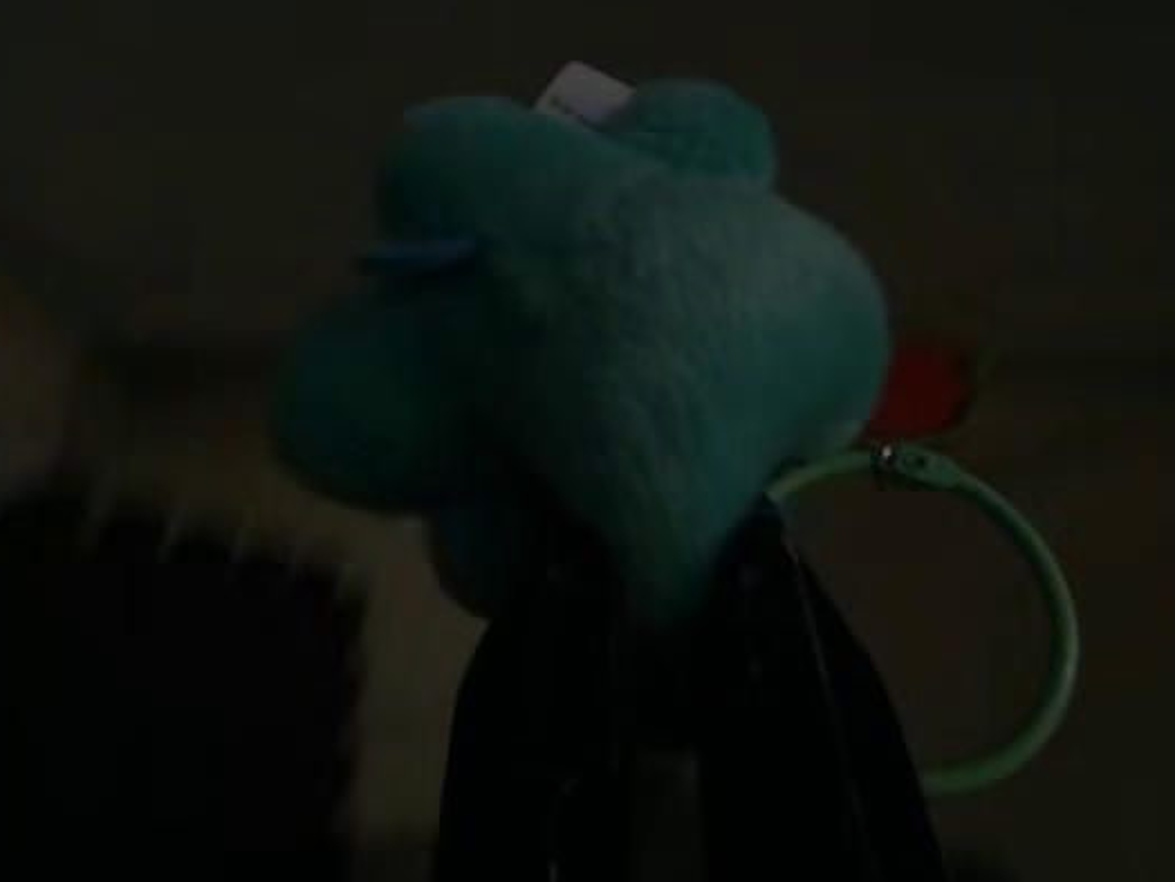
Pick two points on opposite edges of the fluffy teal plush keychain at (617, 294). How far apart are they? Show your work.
Actual size ≈ 6.8 cm
Opposite edges: (437, 531), (758, 110)
Apparent size = √((758 - 437)² + (531 - 110)²) = 529 px
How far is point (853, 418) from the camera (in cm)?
10.4
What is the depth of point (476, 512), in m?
0.11
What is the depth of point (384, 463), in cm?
10.8
